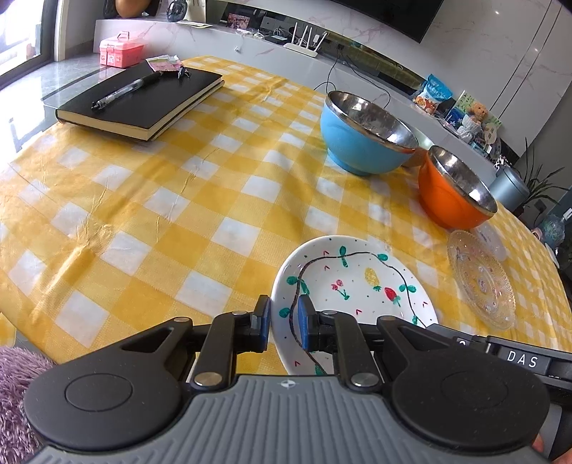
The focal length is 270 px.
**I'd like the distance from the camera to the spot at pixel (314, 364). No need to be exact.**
14 centimetres

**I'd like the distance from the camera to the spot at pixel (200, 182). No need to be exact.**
22 centimetres

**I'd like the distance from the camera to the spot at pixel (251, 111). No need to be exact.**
33 centimetres

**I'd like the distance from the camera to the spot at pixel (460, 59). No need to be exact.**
111 centimetres

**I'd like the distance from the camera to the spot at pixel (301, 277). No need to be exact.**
18 centimetres

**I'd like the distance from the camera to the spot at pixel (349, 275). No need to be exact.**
20 centimetres

